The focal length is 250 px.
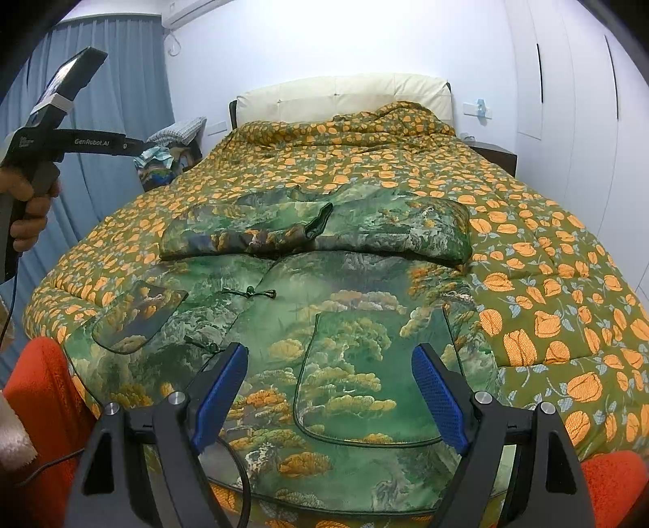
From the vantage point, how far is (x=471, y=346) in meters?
0.194

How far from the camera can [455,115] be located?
149.3 cm

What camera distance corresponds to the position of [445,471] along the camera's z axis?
0.117 meters

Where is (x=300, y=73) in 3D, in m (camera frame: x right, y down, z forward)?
(-0.230, -1.621, 1.478)

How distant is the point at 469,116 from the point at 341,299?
82.82 inches

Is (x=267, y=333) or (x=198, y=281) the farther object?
(x=198, y=281)

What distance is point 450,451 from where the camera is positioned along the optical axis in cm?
12.7

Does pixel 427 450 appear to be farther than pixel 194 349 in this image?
No

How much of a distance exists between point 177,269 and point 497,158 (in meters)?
1.921

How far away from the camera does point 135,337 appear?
24.9 cm

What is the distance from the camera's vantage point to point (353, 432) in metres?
0.154

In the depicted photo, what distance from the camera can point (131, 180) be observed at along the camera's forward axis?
145.5 cm

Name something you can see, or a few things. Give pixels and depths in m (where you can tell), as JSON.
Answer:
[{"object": "orange-flowered quilt", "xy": [548, 284]}, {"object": "green jacket", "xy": [345, 325], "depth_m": 0.249}]

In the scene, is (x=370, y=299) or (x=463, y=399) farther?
(x=370, y=299)

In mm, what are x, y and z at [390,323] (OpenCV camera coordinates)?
(61, 45, 242)

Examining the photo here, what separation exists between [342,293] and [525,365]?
24.0 cm

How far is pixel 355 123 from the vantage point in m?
1.279

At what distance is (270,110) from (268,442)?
6.722 feet
